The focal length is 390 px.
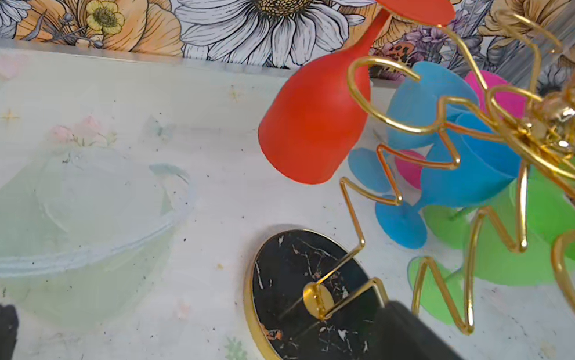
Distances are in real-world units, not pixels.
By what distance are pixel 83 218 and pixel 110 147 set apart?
0.320 ft

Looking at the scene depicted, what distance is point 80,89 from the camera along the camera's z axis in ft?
1.600

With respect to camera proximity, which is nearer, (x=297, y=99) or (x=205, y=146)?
(x=297, y=99)

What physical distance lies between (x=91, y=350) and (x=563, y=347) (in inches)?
22.19

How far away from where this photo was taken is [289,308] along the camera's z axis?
442 millimetres

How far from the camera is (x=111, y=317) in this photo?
37.4 cm

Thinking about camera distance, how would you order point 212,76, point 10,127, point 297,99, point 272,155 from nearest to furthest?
point 297,99 → point 272,155 → point 10,127 → point 212,76

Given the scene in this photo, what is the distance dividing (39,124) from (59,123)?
24 mm

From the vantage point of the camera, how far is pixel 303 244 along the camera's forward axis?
0.493 metres

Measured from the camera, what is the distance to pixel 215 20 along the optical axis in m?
0.597

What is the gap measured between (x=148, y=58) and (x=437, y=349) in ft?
1.972

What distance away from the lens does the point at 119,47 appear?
57.8cm

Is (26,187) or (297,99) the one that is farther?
(26,187)

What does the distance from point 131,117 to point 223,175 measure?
5.75 inches

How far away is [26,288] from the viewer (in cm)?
34.9

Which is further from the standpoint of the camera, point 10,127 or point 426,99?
point 426,99

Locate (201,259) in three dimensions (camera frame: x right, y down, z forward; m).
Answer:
(-0.099, 0.081, 0.446)

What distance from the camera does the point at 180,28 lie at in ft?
1.930

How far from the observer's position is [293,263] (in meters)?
0.471

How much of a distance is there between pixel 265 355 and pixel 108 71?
0.401 m

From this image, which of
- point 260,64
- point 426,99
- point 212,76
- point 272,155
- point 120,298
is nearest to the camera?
point 272,155

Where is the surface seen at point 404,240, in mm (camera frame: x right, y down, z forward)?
(146, 68, 593)

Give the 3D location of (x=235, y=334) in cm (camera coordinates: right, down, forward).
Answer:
(-5.7, 14.2, 42.3)
